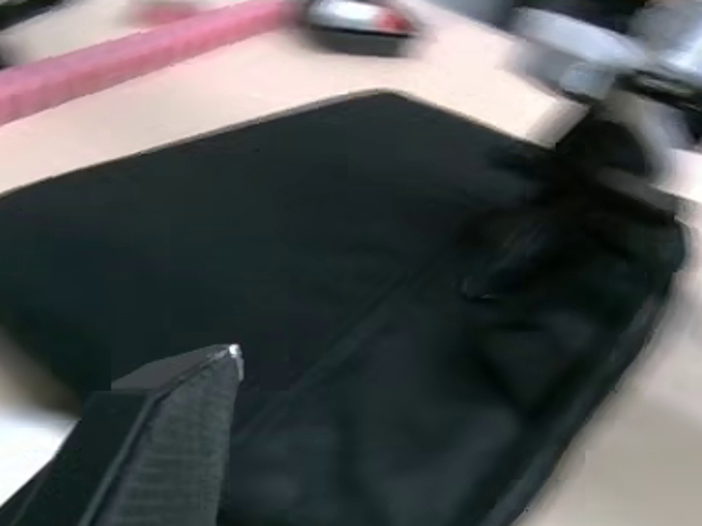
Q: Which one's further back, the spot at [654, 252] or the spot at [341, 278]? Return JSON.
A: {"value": "spot at [654, 252]"}
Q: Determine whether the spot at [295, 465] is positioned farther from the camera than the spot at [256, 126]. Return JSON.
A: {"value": false}
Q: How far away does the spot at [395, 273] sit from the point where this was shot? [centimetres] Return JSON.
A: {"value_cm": 35.8}
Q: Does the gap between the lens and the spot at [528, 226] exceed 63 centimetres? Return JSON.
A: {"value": false}
